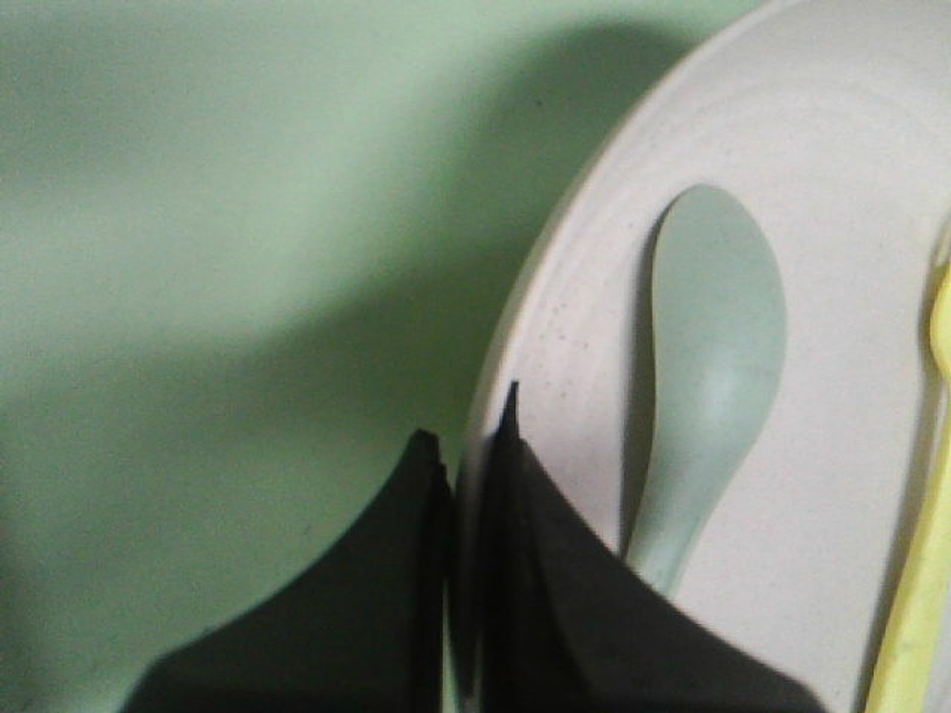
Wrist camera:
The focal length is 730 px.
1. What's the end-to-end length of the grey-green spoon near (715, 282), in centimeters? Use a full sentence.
End to end, the grey-green spoon near (715, 282) spans about 7.9cm.
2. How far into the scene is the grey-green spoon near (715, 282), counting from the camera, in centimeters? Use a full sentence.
In camera coordinates, the grey-green spoon near (715, 282) has a depth of 16.7cm.
